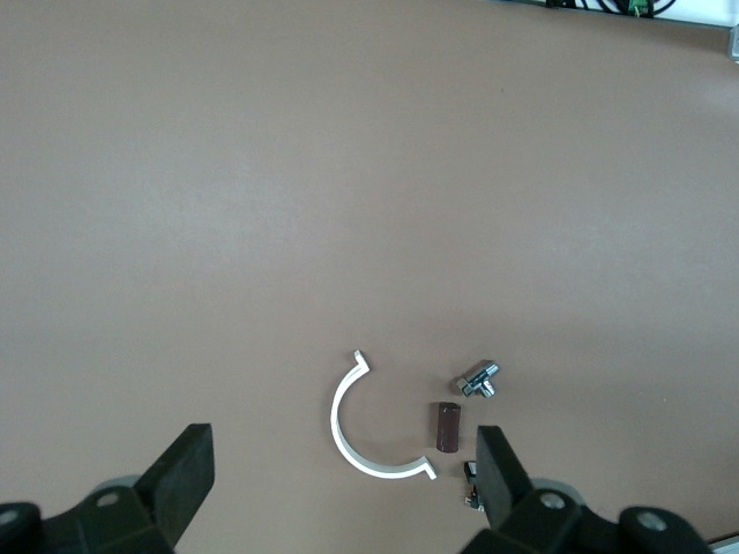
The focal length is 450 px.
Where along the depth axis is point <390, 521>, counting from the camera (centimetres)? A rough figure will do. Just the number.
63
Work out how far point <201, 519> is from the camera's viewpoint. (Unit: centimetres) A rough figure will do. Just the number.
62
How far is point <596, 447> from point <201, 510> (centimetres)? A rough figure will do. Just the number.
56
Estimate the distance from the camera to point <201, 510>. (Unit: centimetres) A rough figure will do. Just the number.
62
Say whether point <596, 447> is located less than 50 centimeters from the camera that shot this. True or false?
False.
Range to point <431, 384> (centimetres)? A rough figure will do. Just the number.
62
